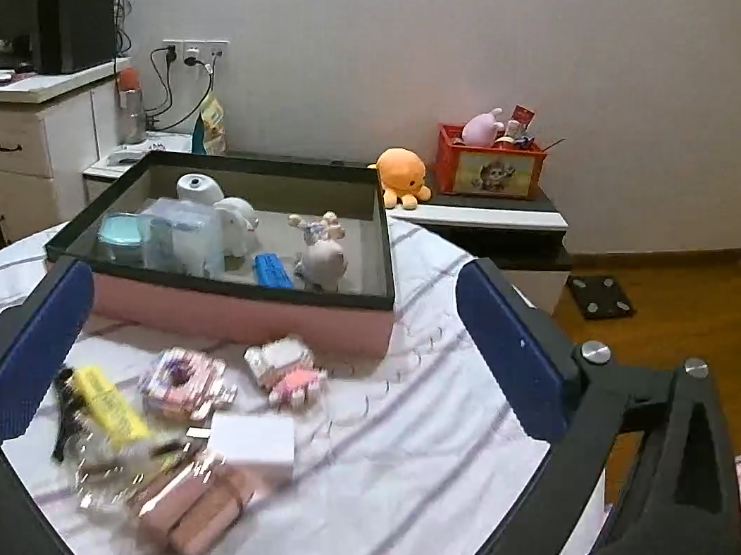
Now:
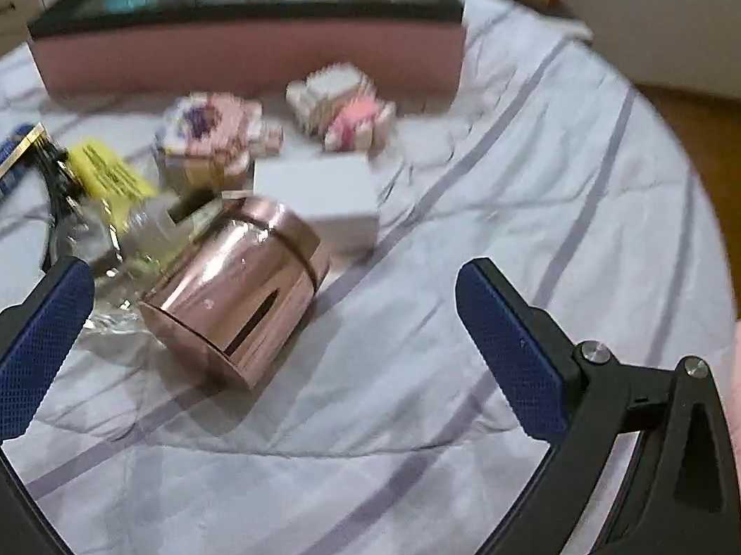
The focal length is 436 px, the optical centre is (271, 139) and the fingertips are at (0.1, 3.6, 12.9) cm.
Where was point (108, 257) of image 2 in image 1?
[105, 464]
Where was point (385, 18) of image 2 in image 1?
[330, 306]
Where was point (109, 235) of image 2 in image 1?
[105, 444]
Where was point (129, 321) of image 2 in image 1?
[115, 505]
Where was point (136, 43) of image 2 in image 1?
[133, 290]
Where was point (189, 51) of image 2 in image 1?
[174, 304]
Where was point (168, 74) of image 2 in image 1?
[157, 317]
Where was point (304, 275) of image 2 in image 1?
[233, 501]
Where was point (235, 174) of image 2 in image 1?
[198, 419]
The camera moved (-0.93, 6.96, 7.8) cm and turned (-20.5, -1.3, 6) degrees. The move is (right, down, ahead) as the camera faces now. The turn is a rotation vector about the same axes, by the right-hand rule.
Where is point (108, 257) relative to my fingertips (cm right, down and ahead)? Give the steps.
In image 1: (105, 464)
Lens distortion: too large to triangulate
Depth by eye ≈ 15.3 cm
Right of the camera ≈ -6.2 cm
Down from the camera ≈ 4.5 cm
From the fingertips = (right, down, depth) - fingertips = (-6.2, 4.5, 15.3) - (0.1, 3.6, 12.9) = (-6.3, 0.9, 2.4) cm
Between the fingers? no
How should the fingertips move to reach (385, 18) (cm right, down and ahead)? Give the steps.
In image 1: (330, 306)
Lens distortion: too large to triangulate
Depth by eye ≈ 22.3 cm
Right of the camera ≈ 6.2 cm
Down from the camera ≈ -6.5 cm
From the fingertips = (right, down, depth) - fingertips = (6.2, -6.5, 22.3) - (0.1, 3.6, 12.9) = (6.1, -10.1, 9.4) cm
Between the fingers? no
